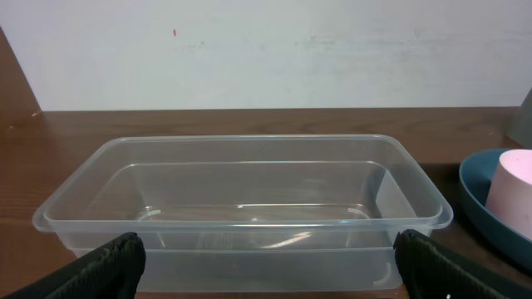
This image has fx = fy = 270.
Prompt: Along the line the hand is pointing, how far ahead of the fingertips does the cup at pixel (509, 203) lie (centimetres)? Answer in JSON.
Response: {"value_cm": 13.8}

Prompt: What lateral offset separates the cup at pixel (509, 203) from the gripper's fingertips (centimetres)? Answer in JSON. Count left as positive.
Response: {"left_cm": -23.2}

